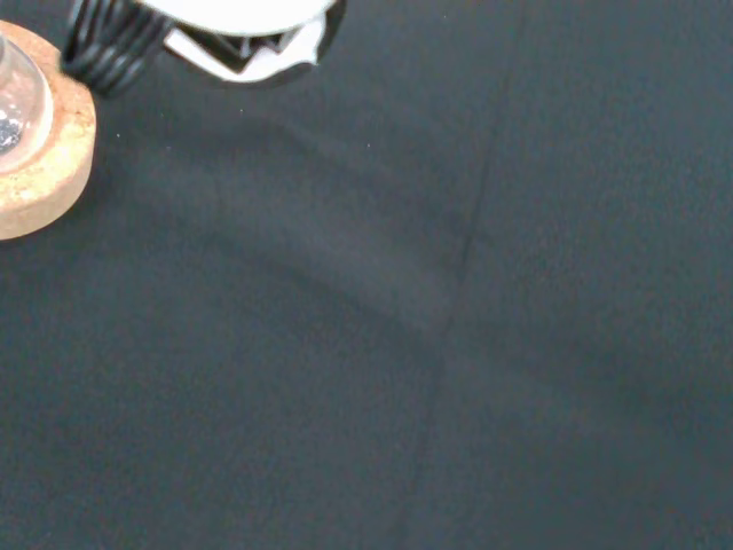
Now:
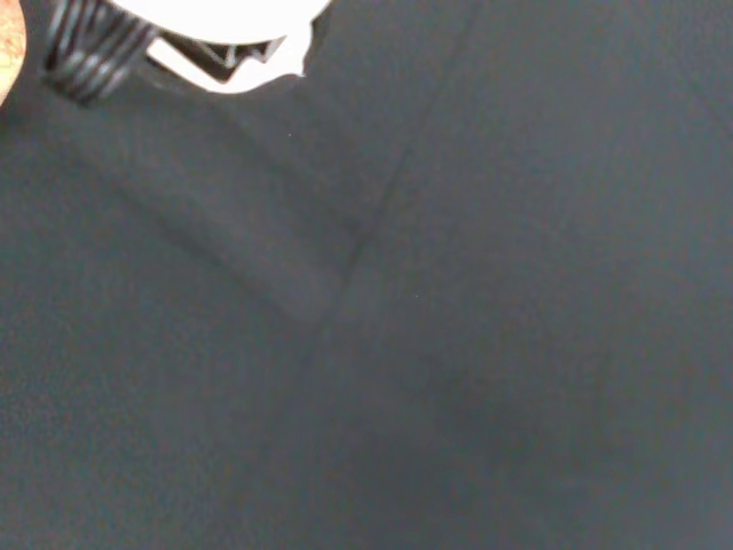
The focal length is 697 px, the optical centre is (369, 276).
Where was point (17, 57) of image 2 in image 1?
[90, 125]
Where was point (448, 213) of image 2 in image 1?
[553, 189]
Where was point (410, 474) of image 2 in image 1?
[582, 474]
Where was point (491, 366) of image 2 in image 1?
[644, 341]
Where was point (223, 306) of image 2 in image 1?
[341, 330]
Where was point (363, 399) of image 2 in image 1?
[509, 401]
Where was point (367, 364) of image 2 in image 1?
[504, 364]
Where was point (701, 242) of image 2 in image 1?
out of view
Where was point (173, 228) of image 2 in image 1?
[274, 262]
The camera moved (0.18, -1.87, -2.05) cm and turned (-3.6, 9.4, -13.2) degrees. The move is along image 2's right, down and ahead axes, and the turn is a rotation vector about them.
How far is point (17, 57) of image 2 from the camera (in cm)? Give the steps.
Same point in image 1: (90, 125)
Lens distortion: small
Without the rotation = (90, 125) rotated by (3.6, -9.4, 13.2) degrees = (-6, -16)
Shift in y = -16 - 57 = -73 px
Pixels from centre = -16 - 276 = -292 px
Depth = (focal length * move down - pixels from centre * move ahead) / shift = (697 * (-1.87) - (-292) * (-2.05)) / (-73) = (-1303.39 - 598.6) / (-73) = -1901.99 / (-73) = 26.1 cm
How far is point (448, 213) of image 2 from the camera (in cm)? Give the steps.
Same point in image 1: (553, 189)
Lens distortion: small
Without the rotation = (553, 189) rotated by (3.6, -9.4, 13.2) degrees = (456, 178)
Shift in y = 178 - 213 = -35 px
Pixels from centre = 178 - 276 = -98 px
Depth = (focal length * move down - pixels from centre * move ahead) / shift = (697 * (-1.87) - (-98) * (-2.05)) / (-35) = (-1303.39 - 200.9) / (-35) = -1504.29 / (-35) = 43.0 cm
